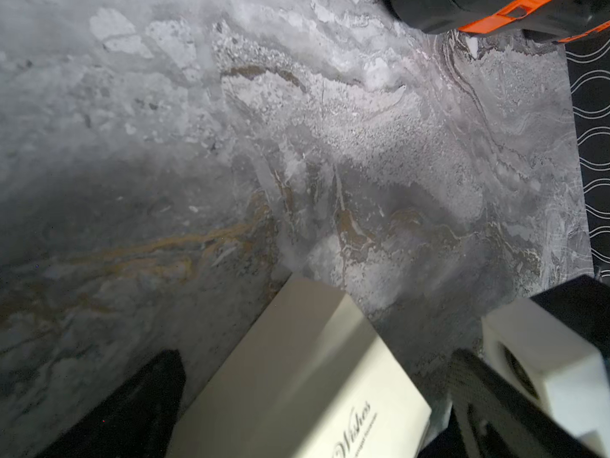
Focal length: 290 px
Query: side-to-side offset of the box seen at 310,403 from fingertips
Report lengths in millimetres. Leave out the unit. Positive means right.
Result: -2
